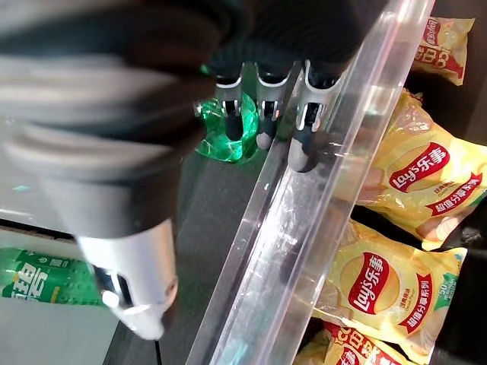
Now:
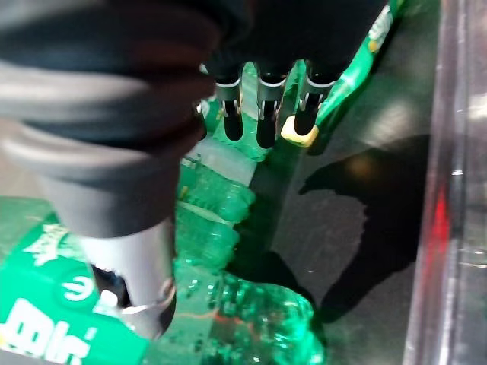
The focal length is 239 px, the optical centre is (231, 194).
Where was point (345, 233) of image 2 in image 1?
hidden
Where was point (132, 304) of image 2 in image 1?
on the gripper
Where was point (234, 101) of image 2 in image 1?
on the gripper
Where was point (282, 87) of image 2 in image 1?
on the gripper
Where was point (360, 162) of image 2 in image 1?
out of view
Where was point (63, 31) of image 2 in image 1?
on the gripper
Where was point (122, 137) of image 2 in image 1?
on the gripper
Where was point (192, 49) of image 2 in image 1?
on the gripper
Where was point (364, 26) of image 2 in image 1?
on the gripper
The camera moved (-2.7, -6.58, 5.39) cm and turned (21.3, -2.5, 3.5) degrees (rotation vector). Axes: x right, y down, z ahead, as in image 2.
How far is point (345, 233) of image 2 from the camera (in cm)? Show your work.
In image 1: hidden, so can't triangulate
Depth by eye ~ 17.0 cm
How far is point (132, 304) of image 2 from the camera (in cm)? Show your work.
In image 1: it moves with the camera, so can't triangulate
Depth by eye ~ 7.9 cm
